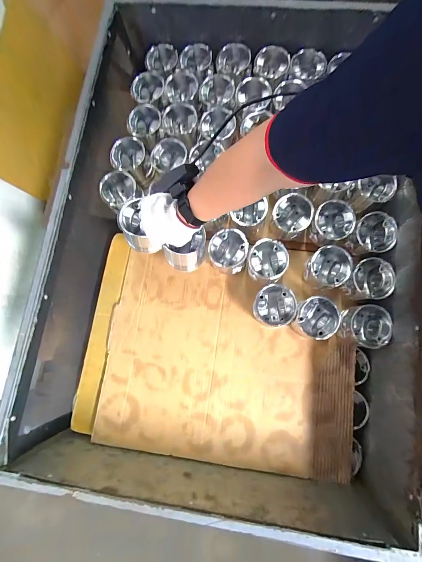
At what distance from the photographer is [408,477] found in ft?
1.452

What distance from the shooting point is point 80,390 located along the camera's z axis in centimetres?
68.5

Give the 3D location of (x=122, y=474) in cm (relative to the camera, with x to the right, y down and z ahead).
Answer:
(-17.0, 38.5, 52.7)

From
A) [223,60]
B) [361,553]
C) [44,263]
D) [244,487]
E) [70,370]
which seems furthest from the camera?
[70,370]

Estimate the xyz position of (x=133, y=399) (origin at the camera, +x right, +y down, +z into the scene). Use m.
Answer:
(-0.182, 0.290, 0.646)

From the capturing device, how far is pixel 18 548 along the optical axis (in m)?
1.144

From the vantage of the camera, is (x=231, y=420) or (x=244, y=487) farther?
(x=231, y=420)

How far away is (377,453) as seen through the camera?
21.09 inches

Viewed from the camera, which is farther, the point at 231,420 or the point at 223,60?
the point at 223,60

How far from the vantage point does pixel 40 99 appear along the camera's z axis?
136.8 centimetres

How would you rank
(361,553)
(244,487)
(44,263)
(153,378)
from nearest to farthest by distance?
1. (361,553)
2. (244,487)
3. (44,263)
4. (153,378)

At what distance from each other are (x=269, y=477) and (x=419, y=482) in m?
0.287

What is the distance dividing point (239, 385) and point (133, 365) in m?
0.267

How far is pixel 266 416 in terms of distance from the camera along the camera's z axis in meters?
0.609

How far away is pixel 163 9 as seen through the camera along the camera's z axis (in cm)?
69.3

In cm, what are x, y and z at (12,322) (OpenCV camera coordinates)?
(-73.1, 16.2, 103.7)

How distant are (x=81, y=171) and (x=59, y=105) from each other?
50.3 cm

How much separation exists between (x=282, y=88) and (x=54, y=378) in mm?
1392

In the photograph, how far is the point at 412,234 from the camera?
523 mm

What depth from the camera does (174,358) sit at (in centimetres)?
66.1

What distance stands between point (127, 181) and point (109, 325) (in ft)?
1.216

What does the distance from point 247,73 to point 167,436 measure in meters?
0.950

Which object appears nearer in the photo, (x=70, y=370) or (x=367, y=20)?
(x=367, y=20)
